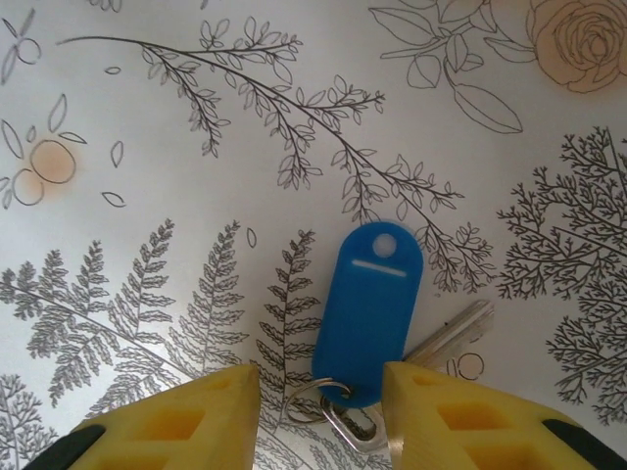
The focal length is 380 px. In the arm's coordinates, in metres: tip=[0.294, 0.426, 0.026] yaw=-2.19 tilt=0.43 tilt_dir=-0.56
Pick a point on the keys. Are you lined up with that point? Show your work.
Keys: at (370, 294)
Spot straight below the gripper: (321, 372)
Error right in the picture ≈ 0.013 m
Error up in the picture ≈ 0.020 m
Picture right, in the arm's axes = (cos(yaw), sin(yaw)) = (cos(-2.19), sin(-2.19)) = (-0.580, -0.814)
Picture up, in the arm's axes = (-sin(yaw), cos(yaw)) = (0.814, -0.580)
Move = error right × picture right + error up × picture up = 0.013 × (-0.580, -0.814) + 0.020 × (0.814, -0.580) = (0.009, -0.022) m
Target = tip + move = (0.294, 0.426) + (0.009, -0.022) = (0.303, 0.404) m
Distance to move = √(0.009² + (-0.022)²) = 0.024 m
Lined up (within 0.02 m)? 0.024 ≥ 0.02, so no
